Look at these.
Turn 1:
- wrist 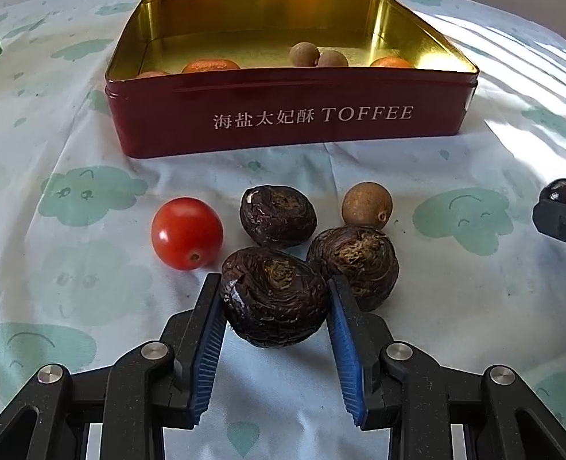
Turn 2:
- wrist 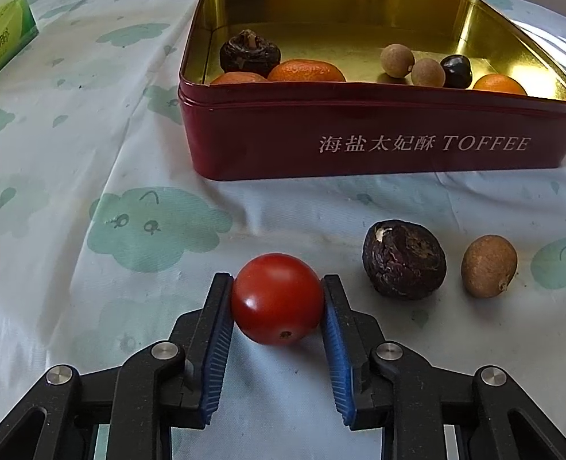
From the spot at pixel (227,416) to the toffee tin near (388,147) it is 0.129 m.
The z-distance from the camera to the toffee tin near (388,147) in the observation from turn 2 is 0.154 m.
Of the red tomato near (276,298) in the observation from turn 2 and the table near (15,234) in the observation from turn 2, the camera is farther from the table.
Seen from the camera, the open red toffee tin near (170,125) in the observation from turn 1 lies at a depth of 0.178 m.
